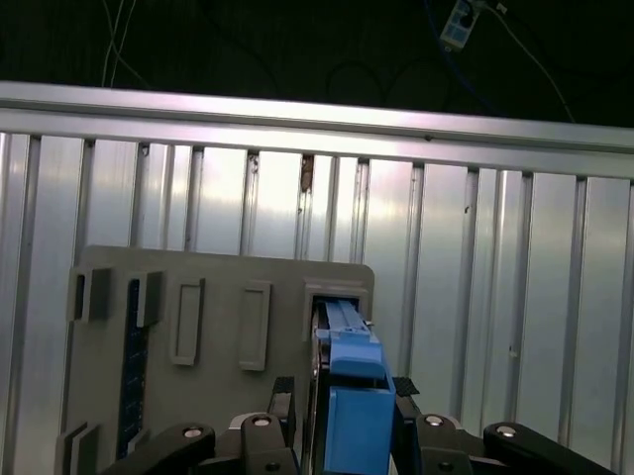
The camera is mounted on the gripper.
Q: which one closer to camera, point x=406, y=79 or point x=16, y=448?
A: Point x=16, y=448, it seems.
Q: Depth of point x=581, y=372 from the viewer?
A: Close to 282 mm.
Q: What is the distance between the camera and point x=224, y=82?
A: Looks like 1123 mm.
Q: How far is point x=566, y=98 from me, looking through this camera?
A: 1126 mm or so.
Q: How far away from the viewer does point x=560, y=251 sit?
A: Depth: 283 mm.
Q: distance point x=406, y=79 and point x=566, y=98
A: ~468 mm
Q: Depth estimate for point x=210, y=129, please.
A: About 284 mm.
